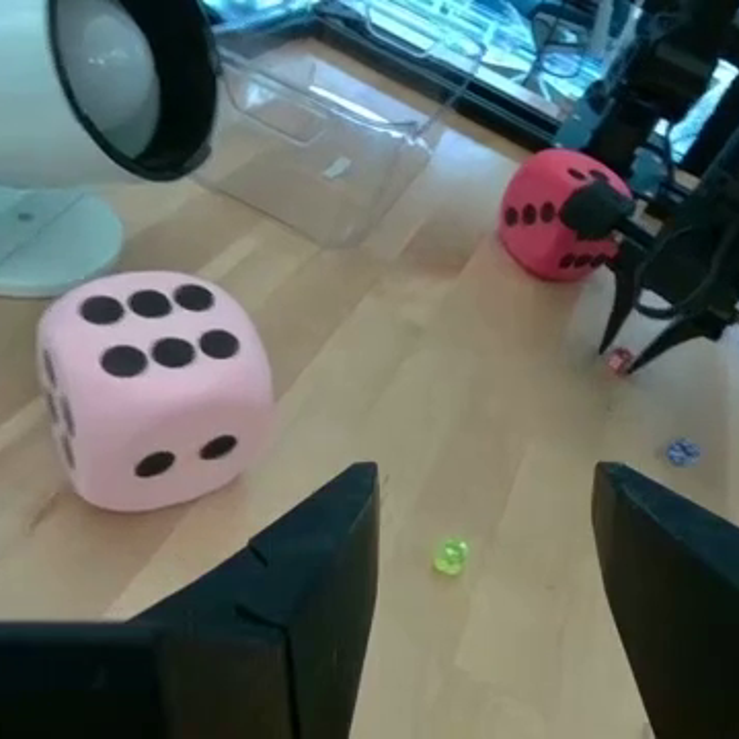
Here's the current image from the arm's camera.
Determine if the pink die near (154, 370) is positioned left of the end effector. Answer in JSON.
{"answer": true}
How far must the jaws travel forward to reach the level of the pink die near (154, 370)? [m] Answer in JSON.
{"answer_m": 0.172}
